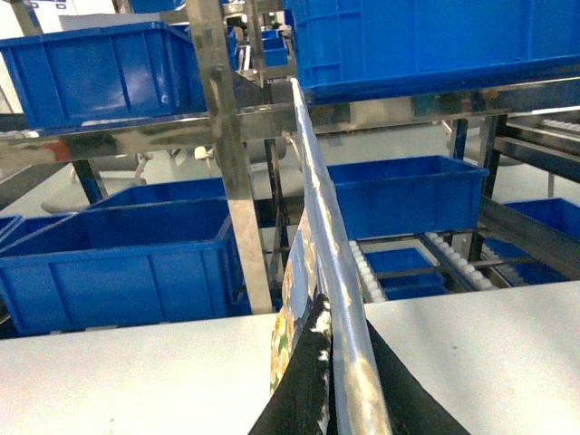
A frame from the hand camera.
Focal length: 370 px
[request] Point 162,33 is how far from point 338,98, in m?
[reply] 0.439
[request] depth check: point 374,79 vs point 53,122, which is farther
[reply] point 53,122
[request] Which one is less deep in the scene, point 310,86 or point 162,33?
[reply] point 310,86
